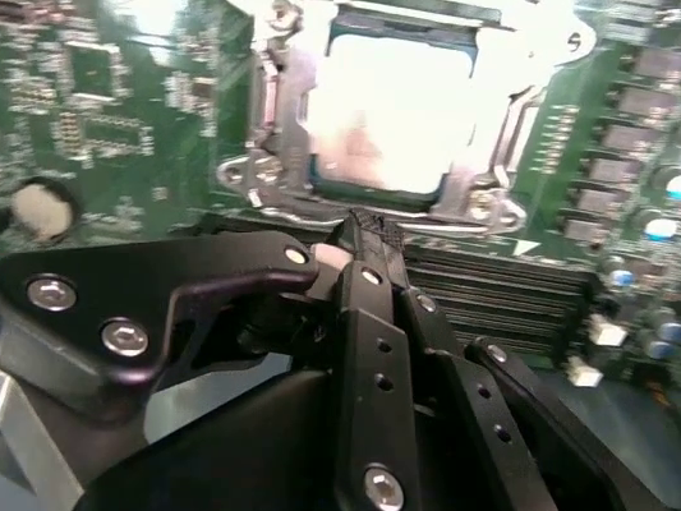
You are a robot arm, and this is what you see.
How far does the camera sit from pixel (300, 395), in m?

Close to 0.080 m.

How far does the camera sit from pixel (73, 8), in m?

Close to 0.146 m.

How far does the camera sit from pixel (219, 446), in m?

Close to 0.065 m.

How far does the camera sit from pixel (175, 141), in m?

Close to 0.165 m.

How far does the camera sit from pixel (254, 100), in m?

Close to 0.152 m.

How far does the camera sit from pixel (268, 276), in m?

Close to 0.099 m.

